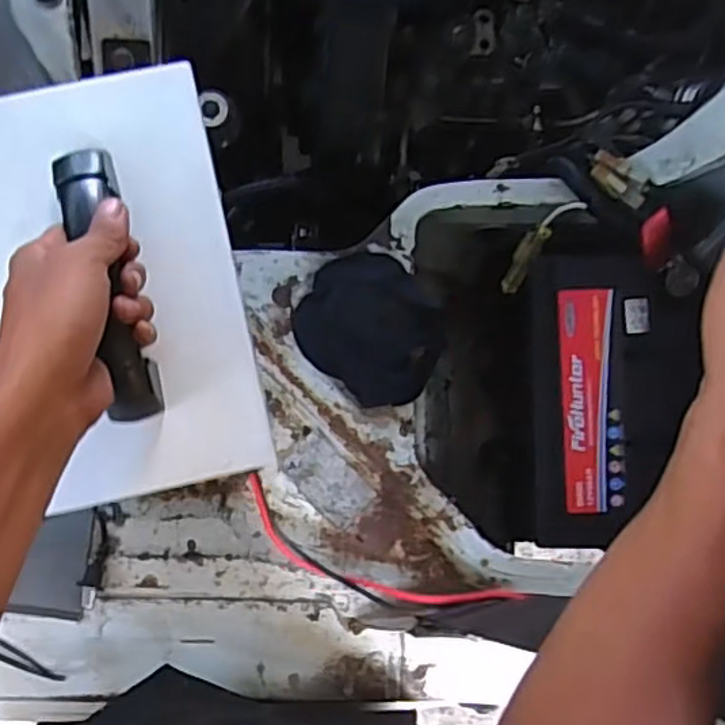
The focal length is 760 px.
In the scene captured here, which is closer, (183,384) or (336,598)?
(183,384)

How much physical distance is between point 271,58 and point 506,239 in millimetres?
355

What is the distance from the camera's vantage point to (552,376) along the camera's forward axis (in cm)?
72.8

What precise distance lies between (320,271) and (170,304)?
267 mm

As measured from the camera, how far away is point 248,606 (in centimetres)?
66.5

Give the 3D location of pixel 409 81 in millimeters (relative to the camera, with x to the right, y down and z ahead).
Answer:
(45, -280, 796)

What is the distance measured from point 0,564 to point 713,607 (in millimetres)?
317

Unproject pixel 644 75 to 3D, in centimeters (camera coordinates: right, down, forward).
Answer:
(25.9, -26.5, 75.5)

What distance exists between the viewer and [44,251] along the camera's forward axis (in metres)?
0.418

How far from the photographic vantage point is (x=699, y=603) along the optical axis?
309mm

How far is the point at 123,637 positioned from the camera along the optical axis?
667 millimetres

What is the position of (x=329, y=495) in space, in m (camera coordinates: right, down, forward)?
(-0.032, 0.129, 0.723)

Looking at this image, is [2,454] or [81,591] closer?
[2,454]

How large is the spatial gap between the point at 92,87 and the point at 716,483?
441 millimetres

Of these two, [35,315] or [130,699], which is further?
[130,699]

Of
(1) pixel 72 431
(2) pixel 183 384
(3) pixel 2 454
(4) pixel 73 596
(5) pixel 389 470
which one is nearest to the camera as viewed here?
(3) pixel 2 454

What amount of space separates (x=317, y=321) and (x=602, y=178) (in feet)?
0.944

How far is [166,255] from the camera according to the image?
499mm

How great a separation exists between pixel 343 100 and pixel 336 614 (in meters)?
0.509

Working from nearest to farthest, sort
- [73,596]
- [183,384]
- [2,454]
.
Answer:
[2,454]
[183,384]
[73,596]

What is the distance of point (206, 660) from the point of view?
667 mm

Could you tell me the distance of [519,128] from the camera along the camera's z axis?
0.805 m

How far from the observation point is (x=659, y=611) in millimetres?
313
